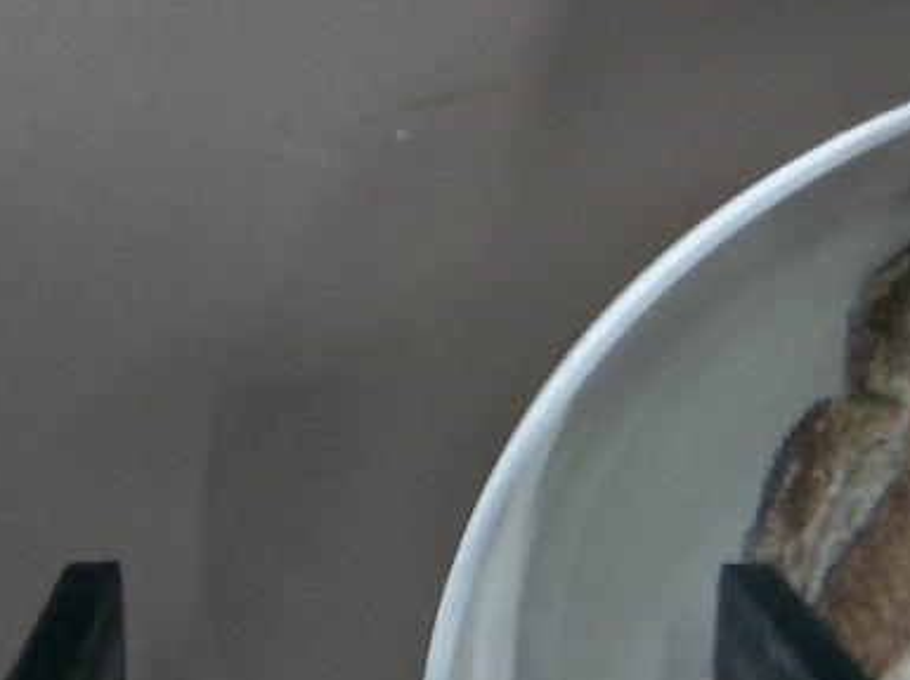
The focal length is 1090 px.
The forward offset of the plate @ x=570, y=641 from the gripper's fingertips along the approach axis is 19 millimeters.
Measured left/right from the fingertips, the plate sits 28 millimeters right.
From the hand camera's perspective, the plate is offset from the gripper centerline by 16 millimeters down.
